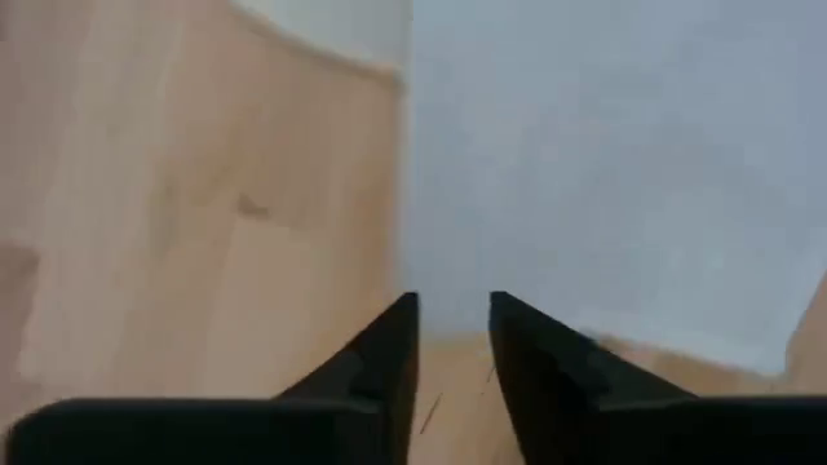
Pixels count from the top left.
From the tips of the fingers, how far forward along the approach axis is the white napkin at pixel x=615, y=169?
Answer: Around 10.6 cm forward.
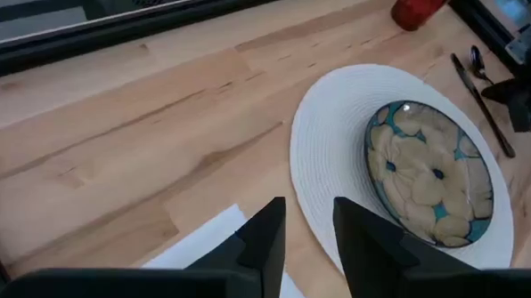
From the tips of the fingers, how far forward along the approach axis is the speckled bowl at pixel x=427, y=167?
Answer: Around 29.4 cm forward.
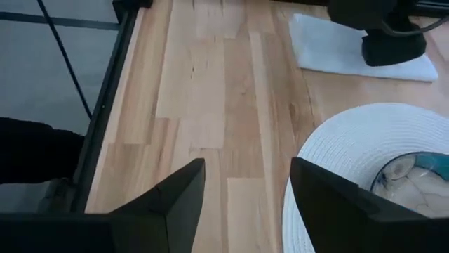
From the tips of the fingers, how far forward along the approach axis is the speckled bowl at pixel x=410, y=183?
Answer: Around 12.9 cm forward.
